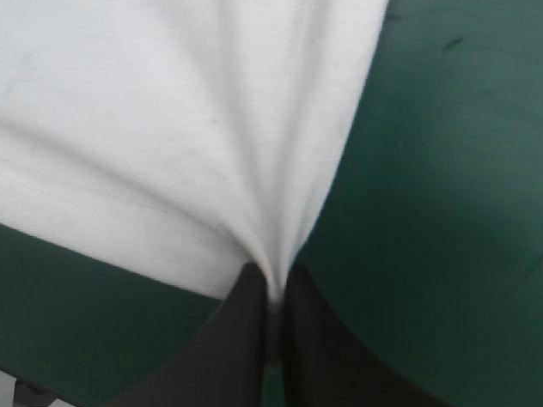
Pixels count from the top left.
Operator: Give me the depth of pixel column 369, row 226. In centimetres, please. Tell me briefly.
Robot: It's 13.4cm away.
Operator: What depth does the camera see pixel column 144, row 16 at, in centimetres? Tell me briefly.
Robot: That's 12.6cm.
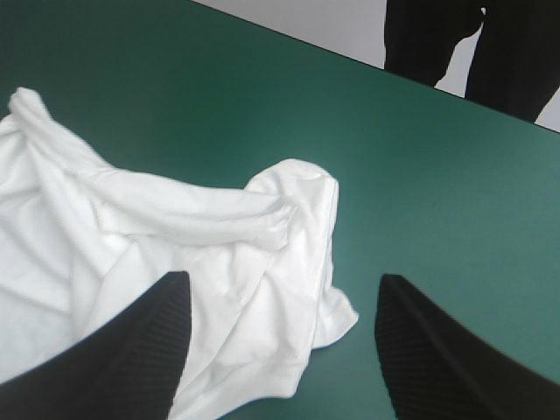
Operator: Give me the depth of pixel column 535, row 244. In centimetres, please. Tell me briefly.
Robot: It's 41.4cm away.
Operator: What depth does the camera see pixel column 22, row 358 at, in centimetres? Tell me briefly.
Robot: That's 35.7cm.
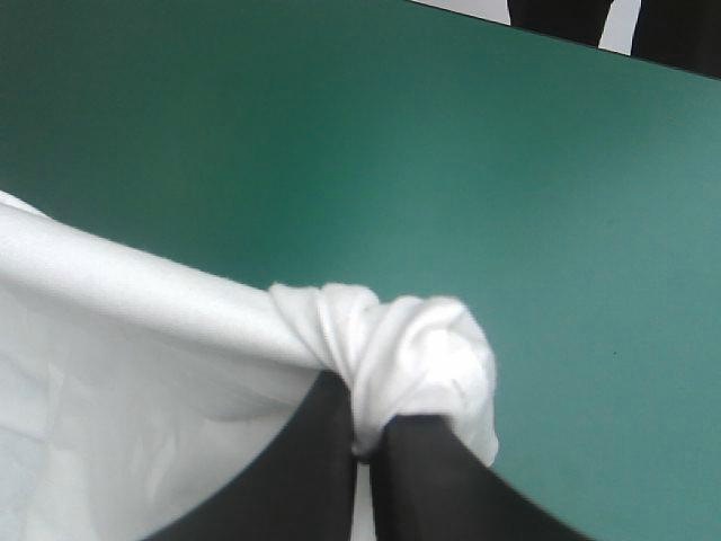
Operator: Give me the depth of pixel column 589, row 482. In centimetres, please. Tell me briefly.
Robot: It's 29.4cm away.
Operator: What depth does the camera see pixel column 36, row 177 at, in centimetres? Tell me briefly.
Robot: That's 38.5cm.
